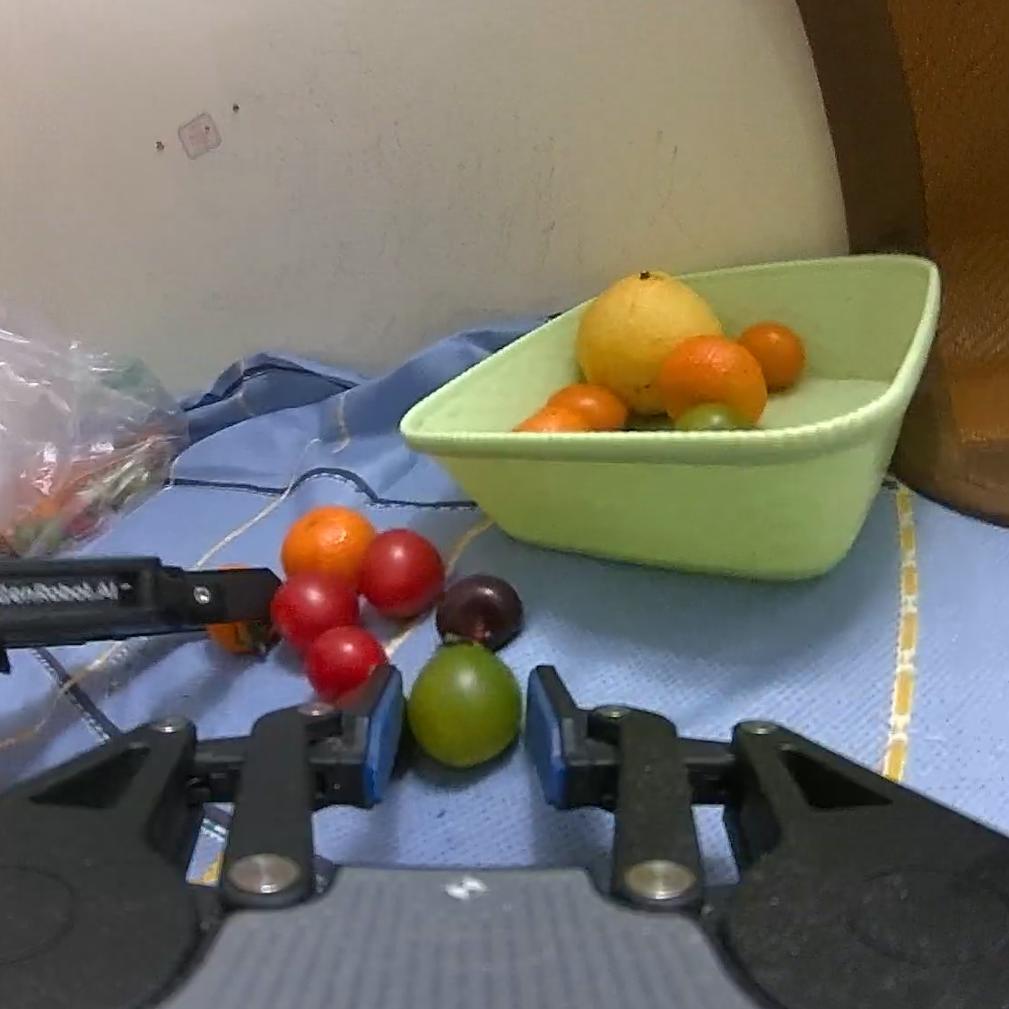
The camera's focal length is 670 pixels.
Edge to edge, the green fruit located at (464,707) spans 2.8cm.
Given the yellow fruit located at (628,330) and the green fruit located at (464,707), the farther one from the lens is the yellow fruit.
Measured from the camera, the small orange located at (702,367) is 22.1cm away.
